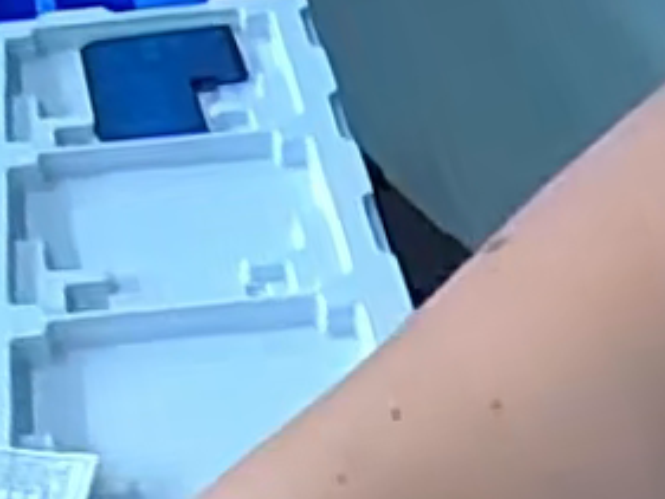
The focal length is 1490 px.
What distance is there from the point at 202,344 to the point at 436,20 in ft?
5.248

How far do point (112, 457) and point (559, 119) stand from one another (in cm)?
192.6

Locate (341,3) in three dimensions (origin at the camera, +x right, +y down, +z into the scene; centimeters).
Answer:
(1.2, -31.8, 193.8)

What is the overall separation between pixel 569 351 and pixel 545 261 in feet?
0.073

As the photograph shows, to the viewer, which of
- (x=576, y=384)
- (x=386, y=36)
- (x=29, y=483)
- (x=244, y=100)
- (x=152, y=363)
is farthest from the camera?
(x=386, y=36)

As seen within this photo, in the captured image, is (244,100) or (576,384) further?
(244,100)

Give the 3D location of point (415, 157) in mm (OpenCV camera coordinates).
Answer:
(118, -133, 2173)

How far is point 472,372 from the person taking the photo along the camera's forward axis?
0.942 ft

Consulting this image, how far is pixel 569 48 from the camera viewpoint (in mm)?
2225

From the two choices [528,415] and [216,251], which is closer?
[528,415]

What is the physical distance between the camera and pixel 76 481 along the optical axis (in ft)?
1.417

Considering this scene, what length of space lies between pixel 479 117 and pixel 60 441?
5.824 ft

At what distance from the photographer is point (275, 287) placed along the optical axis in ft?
1.707

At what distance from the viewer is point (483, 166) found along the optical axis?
7.333 ft

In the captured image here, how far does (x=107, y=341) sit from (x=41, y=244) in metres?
0.055

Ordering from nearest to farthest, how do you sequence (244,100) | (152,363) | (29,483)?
(29,483)
(152,363)
(244,100)

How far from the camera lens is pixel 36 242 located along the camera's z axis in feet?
1.731

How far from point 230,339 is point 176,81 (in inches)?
6.24

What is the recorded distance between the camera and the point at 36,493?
16.86 inches

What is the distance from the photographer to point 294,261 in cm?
52.9

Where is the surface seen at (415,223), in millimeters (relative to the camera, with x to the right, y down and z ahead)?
(30, -10, 560)

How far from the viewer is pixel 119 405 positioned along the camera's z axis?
0.479 meters

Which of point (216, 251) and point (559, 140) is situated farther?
point (559, 140)
